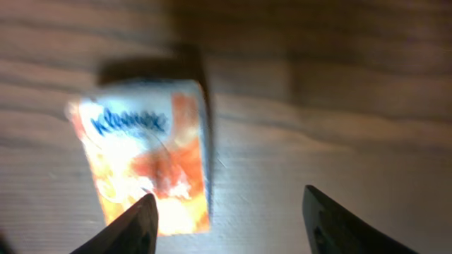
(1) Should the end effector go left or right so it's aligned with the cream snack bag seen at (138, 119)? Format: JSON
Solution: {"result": "left"}
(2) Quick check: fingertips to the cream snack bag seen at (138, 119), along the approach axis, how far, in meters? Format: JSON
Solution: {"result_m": 0.013}
